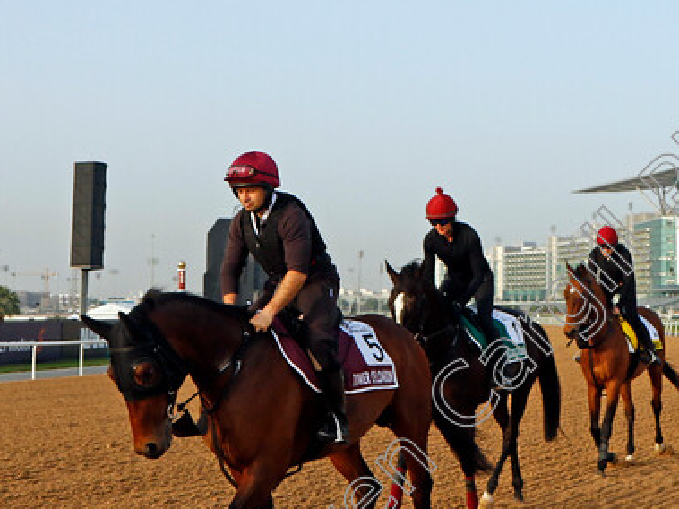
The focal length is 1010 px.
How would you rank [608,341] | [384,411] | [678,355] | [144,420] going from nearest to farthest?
[144,420], [384,411], [608,341], [678,355]

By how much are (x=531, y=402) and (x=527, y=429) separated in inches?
164

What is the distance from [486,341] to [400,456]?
1.33 metres

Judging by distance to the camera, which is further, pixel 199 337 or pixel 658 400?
pixel 658 400

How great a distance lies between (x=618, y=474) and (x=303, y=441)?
4751 mm

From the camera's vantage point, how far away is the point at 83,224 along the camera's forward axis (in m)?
21.8

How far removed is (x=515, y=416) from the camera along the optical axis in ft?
25.8

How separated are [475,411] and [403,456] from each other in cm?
165

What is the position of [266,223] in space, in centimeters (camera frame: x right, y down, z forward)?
(-35, -16, 507)

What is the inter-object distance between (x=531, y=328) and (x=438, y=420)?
2024 millimetres

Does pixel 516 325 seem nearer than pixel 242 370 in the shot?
No

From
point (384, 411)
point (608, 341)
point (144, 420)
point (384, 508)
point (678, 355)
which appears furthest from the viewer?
point (678, 355)

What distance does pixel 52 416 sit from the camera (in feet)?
48.1

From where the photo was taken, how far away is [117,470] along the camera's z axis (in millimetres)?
9613

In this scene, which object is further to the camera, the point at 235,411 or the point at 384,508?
the point at 384,508

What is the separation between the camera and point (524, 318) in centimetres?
849

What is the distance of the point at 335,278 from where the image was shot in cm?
528

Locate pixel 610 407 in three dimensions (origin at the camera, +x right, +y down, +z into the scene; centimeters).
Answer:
(250, 142, 917)

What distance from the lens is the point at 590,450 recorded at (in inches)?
414

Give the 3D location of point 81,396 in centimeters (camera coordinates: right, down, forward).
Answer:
(-439, 244, 1819)

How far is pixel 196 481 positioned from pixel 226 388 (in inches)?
184

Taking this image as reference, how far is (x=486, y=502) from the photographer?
7.20 meters

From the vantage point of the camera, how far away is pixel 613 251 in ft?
30.6
